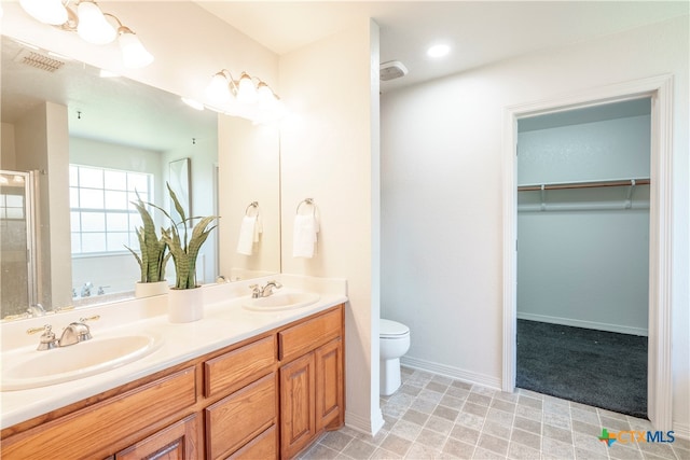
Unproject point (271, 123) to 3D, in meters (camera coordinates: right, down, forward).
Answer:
(-0.51, -0.74, 2.12)

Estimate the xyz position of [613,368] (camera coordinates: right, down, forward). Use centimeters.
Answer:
(221, 114, 252)

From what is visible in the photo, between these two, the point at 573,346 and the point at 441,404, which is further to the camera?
the point at 573,346

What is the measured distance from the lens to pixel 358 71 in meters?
1.80

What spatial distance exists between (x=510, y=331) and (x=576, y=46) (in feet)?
6.39

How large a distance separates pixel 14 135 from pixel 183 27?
3.06 feet

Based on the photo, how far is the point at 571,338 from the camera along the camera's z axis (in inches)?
125

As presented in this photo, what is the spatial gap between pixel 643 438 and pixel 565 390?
49cm

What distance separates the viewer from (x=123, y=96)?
144 centimetres

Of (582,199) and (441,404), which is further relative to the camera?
(582,199)

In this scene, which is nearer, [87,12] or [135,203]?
[87,12]

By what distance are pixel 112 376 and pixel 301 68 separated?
6.38ft

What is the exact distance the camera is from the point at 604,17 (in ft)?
5.76

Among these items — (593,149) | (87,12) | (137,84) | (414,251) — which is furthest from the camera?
(593,149)

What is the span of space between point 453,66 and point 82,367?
2.71m

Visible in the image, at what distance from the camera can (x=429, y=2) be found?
1.64 meters

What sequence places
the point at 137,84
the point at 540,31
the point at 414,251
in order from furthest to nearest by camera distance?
the point at 414,251, the point at 540,31, the point at 137,84

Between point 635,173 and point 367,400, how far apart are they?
3.62 meters

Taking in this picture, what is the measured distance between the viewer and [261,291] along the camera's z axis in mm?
1825

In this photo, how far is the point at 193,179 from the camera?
68.9 inches

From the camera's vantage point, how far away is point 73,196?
1.28 meters

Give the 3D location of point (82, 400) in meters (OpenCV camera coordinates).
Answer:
(-0.71, 0.46, 0.83)

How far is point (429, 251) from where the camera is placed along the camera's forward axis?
8.25 ft
